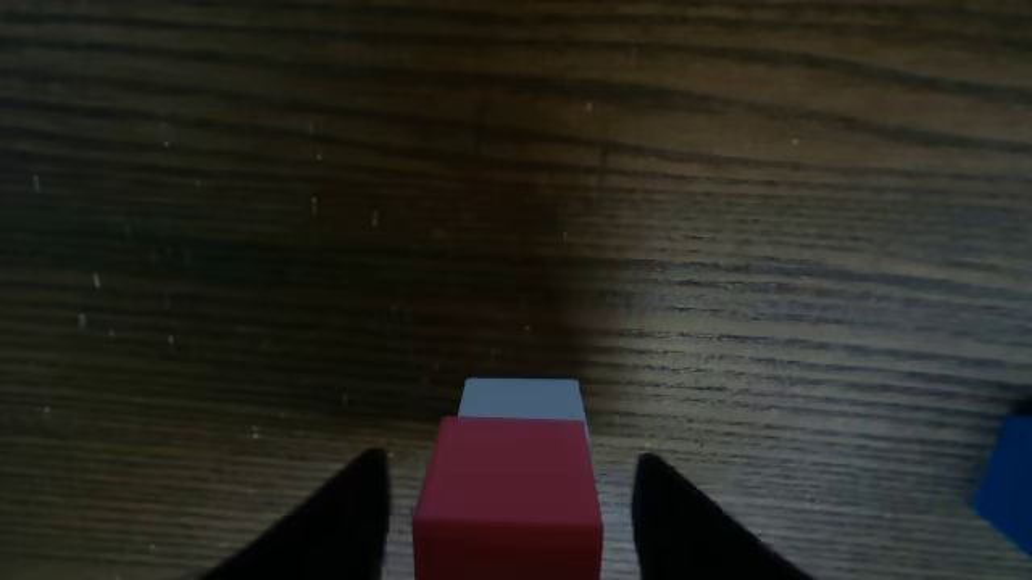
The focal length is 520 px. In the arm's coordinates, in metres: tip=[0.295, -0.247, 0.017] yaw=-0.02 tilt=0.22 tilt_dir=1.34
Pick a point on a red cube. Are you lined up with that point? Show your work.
Red cube: pixel (507, 526)
Going straight down, the gripper lands at: (507, 415)
Error right in the image ~ 0.001 m
Error up in the image ~ 0.011 m (measured parallel to the ground, though from here the point appears below the landing spot)
Image right, in the arm's axes = (cos(yaw), sin(yaw)) = (cos(-0.02), sin(-0.02)) = (1.000, -0.020)
Image up, in the arm's axes = (-sin(yaw), cos(yaw)) = (0.020, 1.000)
Move = error right * image right + error up * image up = 0.001 * (1.000, -0.020) + 0.011 * (0.020, 1.000) = (0.001, 0.011) m
Target = tip + move = (0.295, -0.247) + (0.001, 0.011) = (0.296, -0.236) m
Length of the move = sqrt(0.001**2 + 0.011**2) = 0.011 m
Lined up (within 0.02 m)? 0.011 < 0.02, so yes
